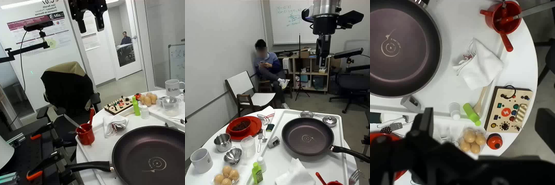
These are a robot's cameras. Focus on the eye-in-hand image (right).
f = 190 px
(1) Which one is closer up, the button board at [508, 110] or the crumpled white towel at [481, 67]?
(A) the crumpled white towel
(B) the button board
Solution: (A)
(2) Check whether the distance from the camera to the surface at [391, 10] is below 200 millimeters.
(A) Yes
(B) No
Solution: (B)
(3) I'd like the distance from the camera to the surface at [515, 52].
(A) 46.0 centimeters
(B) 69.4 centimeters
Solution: (B)
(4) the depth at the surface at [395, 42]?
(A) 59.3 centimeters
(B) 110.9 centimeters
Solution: (A)
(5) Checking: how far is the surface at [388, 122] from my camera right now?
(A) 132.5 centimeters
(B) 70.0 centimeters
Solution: (B)
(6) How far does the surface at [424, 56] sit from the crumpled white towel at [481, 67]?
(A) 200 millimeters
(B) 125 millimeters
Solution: (A)
